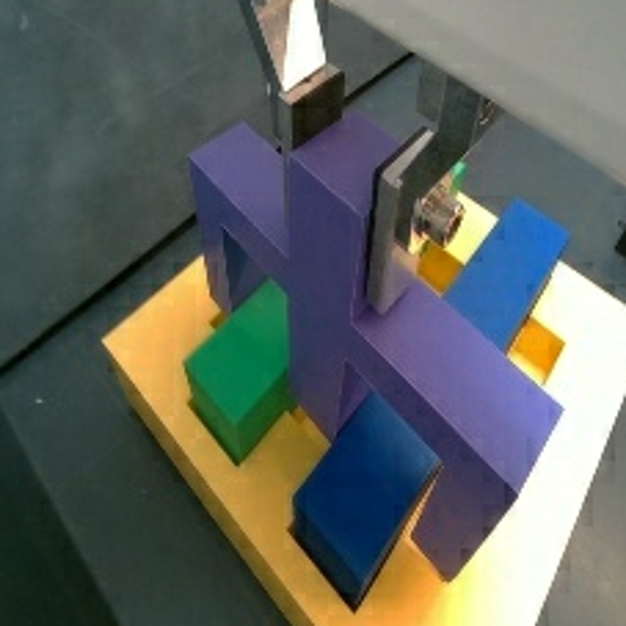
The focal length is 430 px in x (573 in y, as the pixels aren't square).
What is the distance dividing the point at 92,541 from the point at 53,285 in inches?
5.57

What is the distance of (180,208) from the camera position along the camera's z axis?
357 millimetres

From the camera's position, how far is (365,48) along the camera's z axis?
473mm

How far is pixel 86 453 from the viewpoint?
26.5 cm

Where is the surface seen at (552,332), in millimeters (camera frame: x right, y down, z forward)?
(142, 9, 251)

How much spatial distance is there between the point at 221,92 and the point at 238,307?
21.5 cm

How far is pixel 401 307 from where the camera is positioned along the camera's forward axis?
0.148 meters

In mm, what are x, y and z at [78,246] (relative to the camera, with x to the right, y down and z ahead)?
(-169, -36, 314)

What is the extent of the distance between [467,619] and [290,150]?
157 millimetres

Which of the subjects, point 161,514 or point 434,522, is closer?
point 434,522

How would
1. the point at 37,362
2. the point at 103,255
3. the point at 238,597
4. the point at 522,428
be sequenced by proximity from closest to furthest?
the point at 522,428 → the point at 238,597 → the point at 37,362 → the point at 103,255

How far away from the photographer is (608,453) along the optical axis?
0.272 m

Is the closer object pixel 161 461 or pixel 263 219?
pixel 263 219

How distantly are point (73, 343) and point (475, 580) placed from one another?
0.279 meters

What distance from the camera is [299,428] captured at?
0.714 ft

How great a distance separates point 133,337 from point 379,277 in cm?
16.7

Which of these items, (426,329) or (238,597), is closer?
(426,329)

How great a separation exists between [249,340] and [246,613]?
10.9cm

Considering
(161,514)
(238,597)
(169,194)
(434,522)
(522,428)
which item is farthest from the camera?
(169,194)

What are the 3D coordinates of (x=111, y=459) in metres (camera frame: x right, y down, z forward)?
(-0.123, 0.067, 0.263)

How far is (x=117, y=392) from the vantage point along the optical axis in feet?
0.940

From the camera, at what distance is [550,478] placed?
206mm

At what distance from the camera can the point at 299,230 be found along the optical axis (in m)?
0.143
